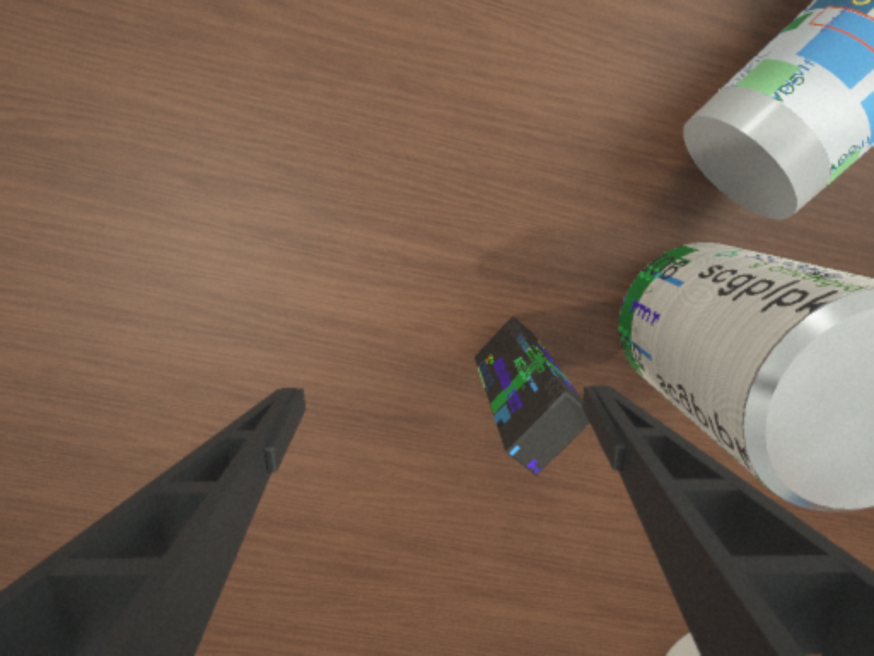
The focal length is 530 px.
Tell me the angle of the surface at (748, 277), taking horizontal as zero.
about 90°
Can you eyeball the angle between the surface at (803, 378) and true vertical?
about 90°
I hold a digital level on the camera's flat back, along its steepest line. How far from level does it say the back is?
about 16°
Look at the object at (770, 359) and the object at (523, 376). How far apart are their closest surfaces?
about 41 mm
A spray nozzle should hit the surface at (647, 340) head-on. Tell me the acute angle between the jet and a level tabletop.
about 0°
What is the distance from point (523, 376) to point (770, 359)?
about 80 mm
